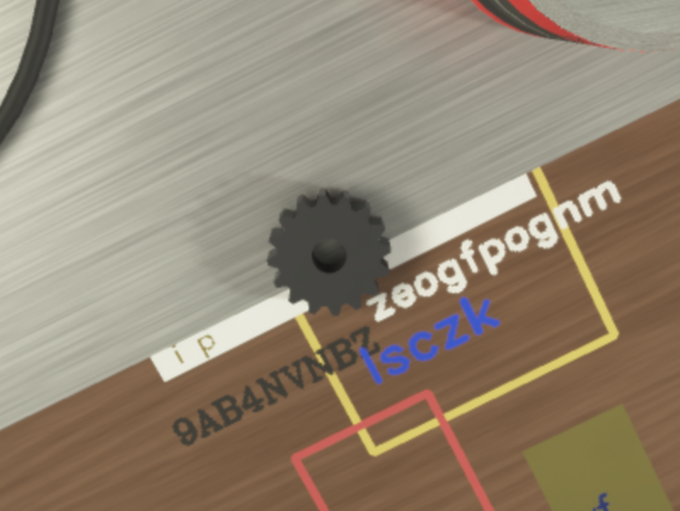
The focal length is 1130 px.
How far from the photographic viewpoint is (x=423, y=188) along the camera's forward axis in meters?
0.354

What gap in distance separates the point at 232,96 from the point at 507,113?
0.084m

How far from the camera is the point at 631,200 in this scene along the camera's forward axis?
0.355 meters

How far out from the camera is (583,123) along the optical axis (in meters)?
0.349

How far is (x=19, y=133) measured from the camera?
34.9cm

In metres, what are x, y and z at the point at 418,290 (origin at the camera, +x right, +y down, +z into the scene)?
(0.025, 0.011, 0.361)

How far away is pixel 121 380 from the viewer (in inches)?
14.44

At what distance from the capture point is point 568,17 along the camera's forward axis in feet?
0.776

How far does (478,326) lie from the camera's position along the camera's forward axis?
0.363 metres

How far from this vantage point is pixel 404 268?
359 millimetres

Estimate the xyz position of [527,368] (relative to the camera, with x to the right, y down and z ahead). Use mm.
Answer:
(61, 37, 367)

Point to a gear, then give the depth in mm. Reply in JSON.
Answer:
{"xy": [319, 275], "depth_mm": 346}
